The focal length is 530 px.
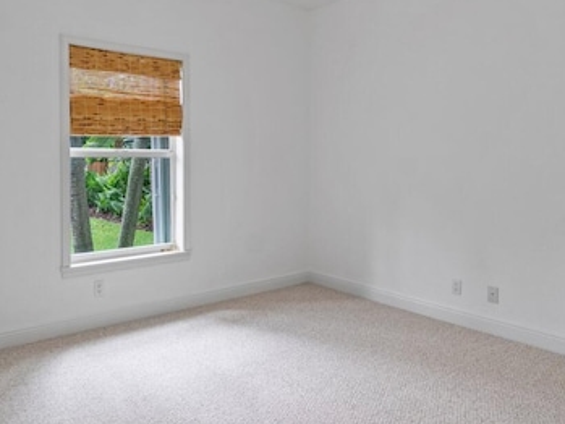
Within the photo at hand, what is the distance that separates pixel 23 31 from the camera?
3192 mm

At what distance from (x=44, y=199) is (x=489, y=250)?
9.96 feet

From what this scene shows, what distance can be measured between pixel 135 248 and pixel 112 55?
1.44 metres

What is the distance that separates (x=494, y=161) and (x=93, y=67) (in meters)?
2.85

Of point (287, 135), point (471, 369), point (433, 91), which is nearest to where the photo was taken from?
point (471, 369)

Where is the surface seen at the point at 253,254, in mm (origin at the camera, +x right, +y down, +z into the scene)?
(-263, 370, 4665)

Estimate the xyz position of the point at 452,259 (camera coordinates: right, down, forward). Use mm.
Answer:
(1244, 343, 3975)

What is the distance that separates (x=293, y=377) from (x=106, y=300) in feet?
5.11

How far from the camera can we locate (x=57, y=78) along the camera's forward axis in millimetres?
3377

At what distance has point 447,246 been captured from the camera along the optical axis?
3995mm

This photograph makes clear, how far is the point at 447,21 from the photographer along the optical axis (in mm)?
3852

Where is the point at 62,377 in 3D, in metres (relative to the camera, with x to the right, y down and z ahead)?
(-1.21, 0.90, 2.90)

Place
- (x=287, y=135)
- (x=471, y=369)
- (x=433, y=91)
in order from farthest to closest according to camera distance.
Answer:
(x=287, y=135) > (x=433, y=91) > (x=471, y=369)

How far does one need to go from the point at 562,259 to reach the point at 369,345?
1.31 m

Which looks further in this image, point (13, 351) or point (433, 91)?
point (433, 91)

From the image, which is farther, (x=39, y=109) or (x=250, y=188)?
(x=250, y=188)

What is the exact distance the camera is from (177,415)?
8.31 ft

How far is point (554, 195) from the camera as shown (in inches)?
134

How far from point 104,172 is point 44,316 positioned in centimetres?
108

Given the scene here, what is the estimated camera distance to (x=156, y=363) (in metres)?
3.13

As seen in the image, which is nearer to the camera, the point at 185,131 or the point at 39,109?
the point at 39,109

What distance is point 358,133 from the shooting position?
14.9 feet

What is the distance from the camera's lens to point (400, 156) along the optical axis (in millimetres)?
4258
